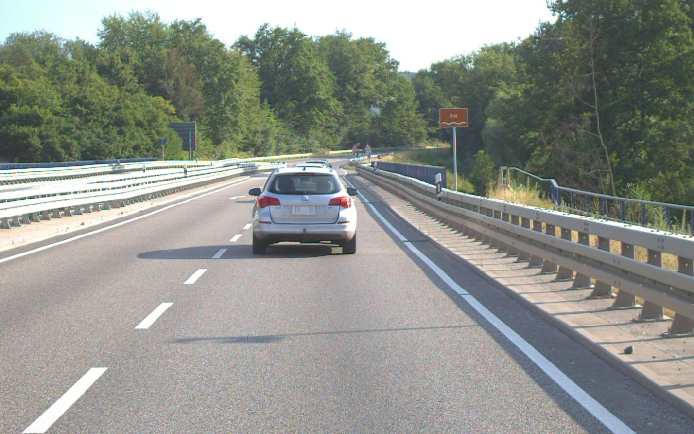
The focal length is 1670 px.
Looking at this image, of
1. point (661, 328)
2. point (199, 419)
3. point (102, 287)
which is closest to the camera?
point (199, 419)

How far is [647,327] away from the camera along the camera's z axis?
1567 centimetres

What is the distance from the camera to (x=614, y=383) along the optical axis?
1247 centimetres

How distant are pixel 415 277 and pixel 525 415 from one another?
13089 mm

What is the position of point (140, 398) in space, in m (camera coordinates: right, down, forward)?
(-1.44, 1.26, 11.60)

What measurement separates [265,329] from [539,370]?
4075 millimetres

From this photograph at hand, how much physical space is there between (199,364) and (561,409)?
354 centimetres

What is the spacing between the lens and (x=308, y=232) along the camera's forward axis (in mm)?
26855

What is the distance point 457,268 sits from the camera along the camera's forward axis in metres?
25.8

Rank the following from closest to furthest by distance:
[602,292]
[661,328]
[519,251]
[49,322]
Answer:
[661,328] → [49,322] → [602,292] → [519,251]

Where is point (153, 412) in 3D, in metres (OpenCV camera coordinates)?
(-1.27, 1.28, 11.00)

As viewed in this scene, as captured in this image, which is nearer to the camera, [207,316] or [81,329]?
[81,329]

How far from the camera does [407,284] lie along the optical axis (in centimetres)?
2248

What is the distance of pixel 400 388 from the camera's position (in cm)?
1220

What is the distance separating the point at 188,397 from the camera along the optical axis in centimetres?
1171

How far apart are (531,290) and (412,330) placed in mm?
4321

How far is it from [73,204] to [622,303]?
27068 millimetres

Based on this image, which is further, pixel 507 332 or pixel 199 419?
pixel 507 332

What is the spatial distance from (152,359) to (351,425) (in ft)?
12.3

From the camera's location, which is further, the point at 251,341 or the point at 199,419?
the point at 251,341

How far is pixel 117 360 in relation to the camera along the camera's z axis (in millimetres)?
13872

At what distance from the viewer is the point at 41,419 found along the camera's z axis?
1070 centimetres

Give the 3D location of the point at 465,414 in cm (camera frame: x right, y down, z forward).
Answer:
(77, 129, 1094)
